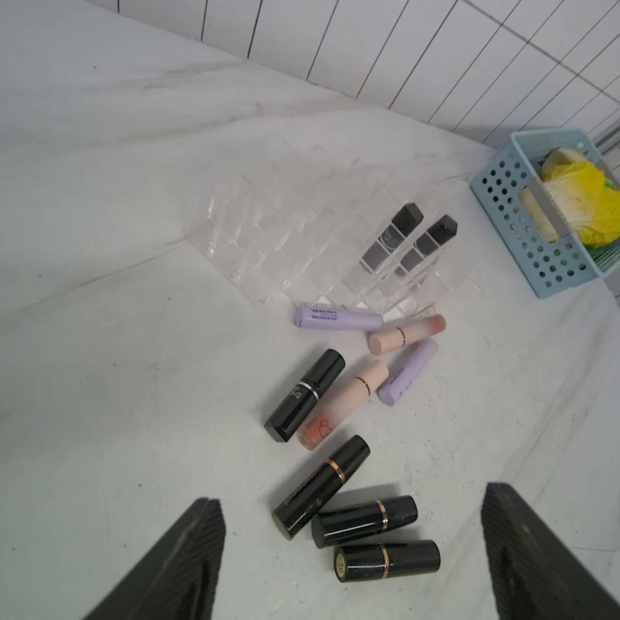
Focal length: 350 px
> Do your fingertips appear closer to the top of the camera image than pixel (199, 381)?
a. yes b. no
b
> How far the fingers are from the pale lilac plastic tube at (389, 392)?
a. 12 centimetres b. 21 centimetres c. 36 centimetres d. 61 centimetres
b
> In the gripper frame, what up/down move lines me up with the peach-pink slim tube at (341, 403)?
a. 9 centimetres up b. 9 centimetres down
b
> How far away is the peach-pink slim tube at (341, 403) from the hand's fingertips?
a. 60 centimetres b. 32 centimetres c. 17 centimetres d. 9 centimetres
c
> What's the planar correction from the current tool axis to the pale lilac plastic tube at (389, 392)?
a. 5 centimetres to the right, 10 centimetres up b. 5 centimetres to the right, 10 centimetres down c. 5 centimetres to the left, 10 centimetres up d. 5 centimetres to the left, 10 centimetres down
b
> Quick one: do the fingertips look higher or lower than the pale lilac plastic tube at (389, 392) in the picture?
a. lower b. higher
a
